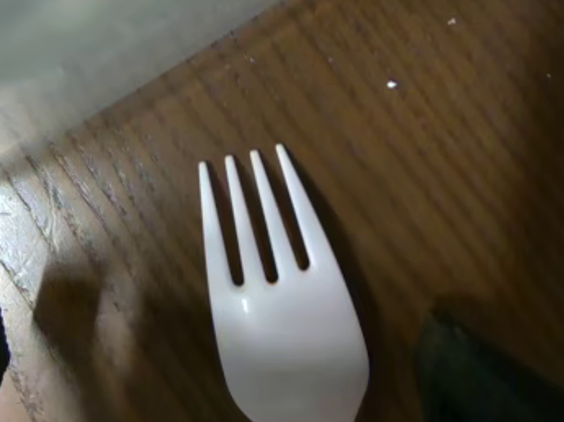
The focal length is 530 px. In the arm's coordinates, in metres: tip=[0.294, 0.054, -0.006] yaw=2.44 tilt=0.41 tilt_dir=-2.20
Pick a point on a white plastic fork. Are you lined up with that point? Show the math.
White plastic fork: pixel (293, 350)
Where the gripper would land: (207, 309)
Gap right in the image ~ 0.016 m
Gap up in the image ~ -0.007 m
Image right, in the arm's axes = (cos(yaw), sin(yaw)) = (cos(2.44), sin(2.44)) = (-0.764, 0.645)
Image up, in the arm's axes = (-sin(yaw), cos(yaw)) = (-0.645, -0.764)
Move = gap right * image right + gap up * image up = 0.016 * (-0.764, 0.645) + (-0.007) * (-0.645, -0.764) = (-0.008, 0.016) m
New position = tip + move = (0.294, 0.054) + (-0.008, 0.016) = (0.286, 0.070) m
Distance to move = sqrt((-0.008)**2 + 0.016**2) = 0.018 m
Lined up (within 0.02 m)? 0.018 < 0.02, so yes
